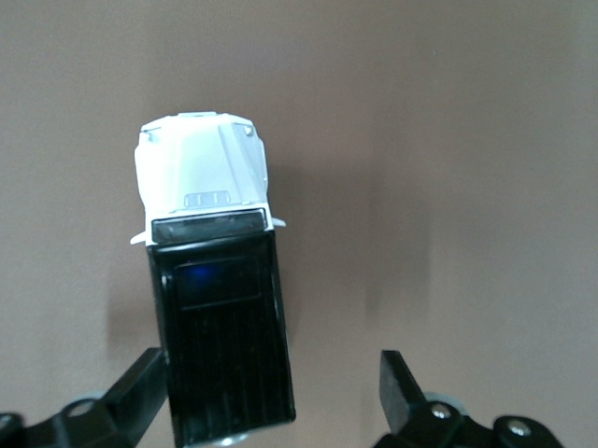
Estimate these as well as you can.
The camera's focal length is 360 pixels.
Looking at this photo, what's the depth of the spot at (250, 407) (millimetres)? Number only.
123

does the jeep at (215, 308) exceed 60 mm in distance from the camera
Yes.

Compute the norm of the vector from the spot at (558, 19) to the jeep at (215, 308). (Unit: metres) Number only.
0.260

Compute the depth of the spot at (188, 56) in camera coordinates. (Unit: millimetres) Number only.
169

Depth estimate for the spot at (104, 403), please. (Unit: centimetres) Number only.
10.9

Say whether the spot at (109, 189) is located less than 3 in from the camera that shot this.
No.

